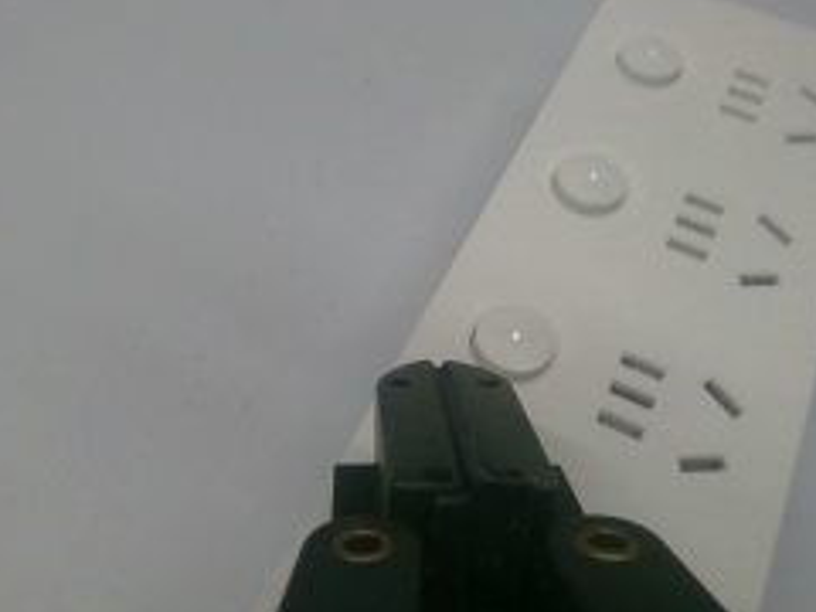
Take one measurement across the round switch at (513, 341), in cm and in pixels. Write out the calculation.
Physical span ~ 1.5 cm
Edges: (485, 313), (540, 368)
Apparent span = sqrt((540 - 485)**2 + (368 - 313)**2) = 78 px
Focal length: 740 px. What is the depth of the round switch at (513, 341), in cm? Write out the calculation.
Depth = focal length * physical span / apparent span = 740 * 1.5 / 78 = 14.2 cm
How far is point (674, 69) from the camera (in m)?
0.176
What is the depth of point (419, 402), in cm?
9.4
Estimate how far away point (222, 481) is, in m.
0.156
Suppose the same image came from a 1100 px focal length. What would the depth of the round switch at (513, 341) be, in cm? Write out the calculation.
Depth = focal length * physical span / apparent span = 1100 * 1.5 / 78 = 21.2 cm
